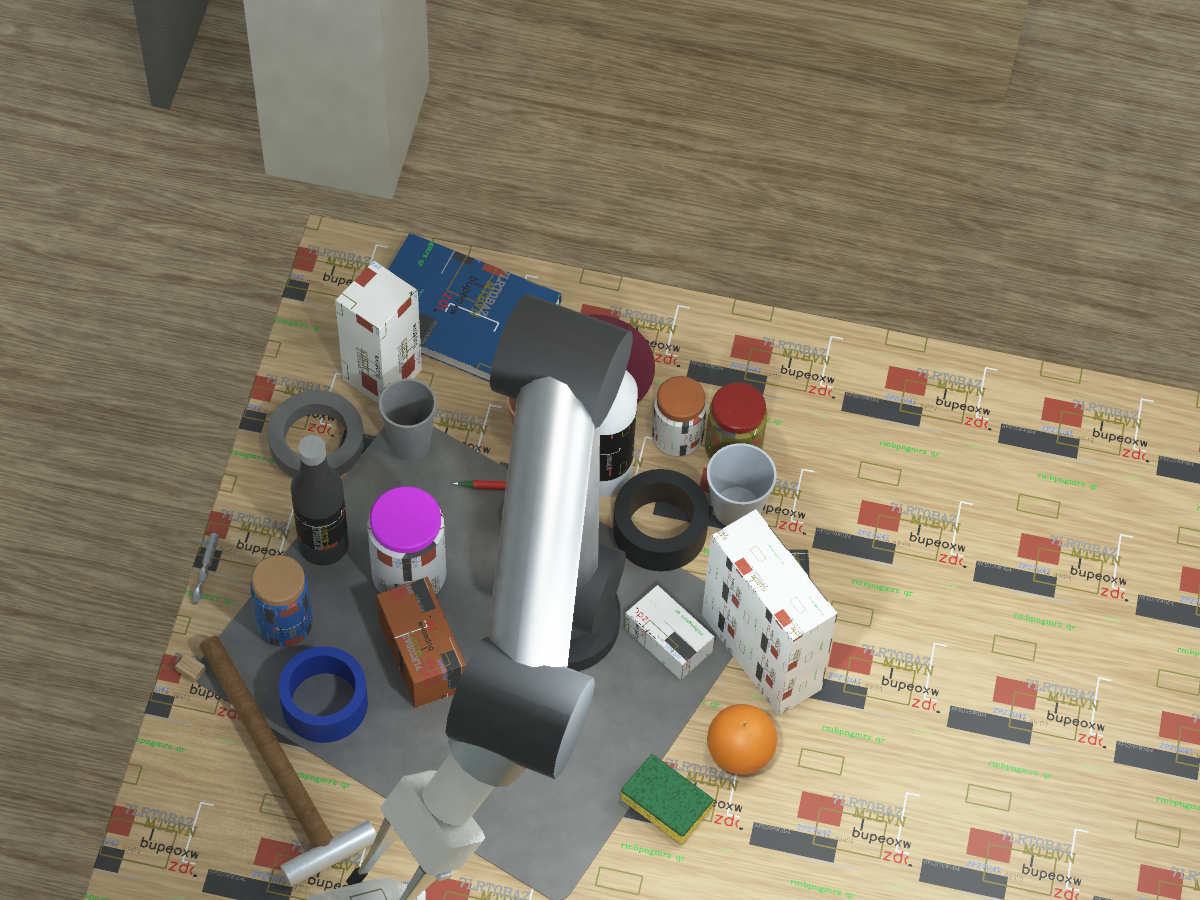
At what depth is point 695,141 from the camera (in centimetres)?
489.0

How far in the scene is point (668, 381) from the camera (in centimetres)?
352.5

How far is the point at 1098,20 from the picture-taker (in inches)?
198.25

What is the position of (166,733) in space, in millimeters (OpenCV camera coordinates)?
(-497, 325, 3387)

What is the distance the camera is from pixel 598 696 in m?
3.42

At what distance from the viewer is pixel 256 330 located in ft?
15.38

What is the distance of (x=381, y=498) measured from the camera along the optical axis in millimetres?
3382

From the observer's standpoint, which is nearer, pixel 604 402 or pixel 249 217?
pixel 604 402

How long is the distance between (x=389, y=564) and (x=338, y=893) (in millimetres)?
574

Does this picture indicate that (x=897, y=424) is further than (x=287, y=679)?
Yes

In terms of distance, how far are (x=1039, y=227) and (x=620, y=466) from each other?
5.048 feet

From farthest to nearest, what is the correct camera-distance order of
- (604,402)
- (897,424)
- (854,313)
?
(854,313) → (897,424) → (604,402)

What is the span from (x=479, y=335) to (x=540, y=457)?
0.82m

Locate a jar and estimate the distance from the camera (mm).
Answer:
(736, 417), 3495 mm

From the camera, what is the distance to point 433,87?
493.1 centimetres

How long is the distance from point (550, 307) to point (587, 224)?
1925 mm

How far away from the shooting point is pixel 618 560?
10.942ft

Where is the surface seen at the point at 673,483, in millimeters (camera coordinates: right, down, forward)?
(87, 40, 3509)
